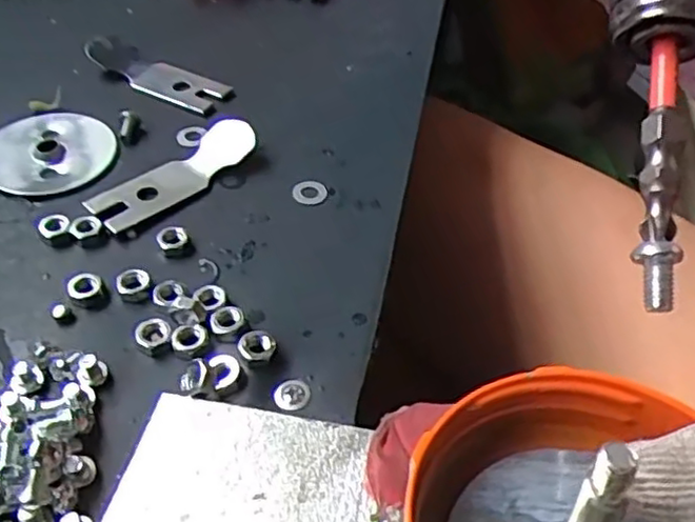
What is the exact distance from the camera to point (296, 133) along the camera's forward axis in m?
0.272

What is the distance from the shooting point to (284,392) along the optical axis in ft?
0.632

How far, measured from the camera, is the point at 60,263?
0.731 ft

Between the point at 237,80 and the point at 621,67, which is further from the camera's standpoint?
the point at 621,67

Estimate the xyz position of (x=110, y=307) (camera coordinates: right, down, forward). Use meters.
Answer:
(-0.070, 0.014, 0.210)

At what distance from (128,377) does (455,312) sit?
8.33 inches

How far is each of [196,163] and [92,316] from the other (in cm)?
7.1

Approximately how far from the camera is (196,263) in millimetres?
224

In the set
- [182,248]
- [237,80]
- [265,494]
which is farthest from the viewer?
[237,80]

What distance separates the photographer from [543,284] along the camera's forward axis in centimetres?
38.6

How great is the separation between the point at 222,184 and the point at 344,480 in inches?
4.76

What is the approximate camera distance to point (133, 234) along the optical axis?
0.758ft

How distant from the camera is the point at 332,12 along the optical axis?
344mm

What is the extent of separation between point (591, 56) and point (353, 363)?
1082mm

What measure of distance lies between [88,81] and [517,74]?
82.4cm

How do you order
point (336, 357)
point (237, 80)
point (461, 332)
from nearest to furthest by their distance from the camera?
point (336, 357)
point (237, 80)
point (461, 332)

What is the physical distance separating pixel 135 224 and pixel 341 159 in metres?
0.079

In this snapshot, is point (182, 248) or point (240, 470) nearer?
point (240, 470)

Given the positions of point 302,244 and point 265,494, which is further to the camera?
point 302,244

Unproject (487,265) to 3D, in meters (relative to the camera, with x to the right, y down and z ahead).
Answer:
(0.074, 0.003, 0.375)

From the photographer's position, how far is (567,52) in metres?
1.065

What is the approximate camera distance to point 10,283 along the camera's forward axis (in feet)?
0.708

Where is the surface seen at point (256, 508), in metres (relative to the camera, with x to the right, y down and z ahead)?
(-0.021, 0.057, 0.164)
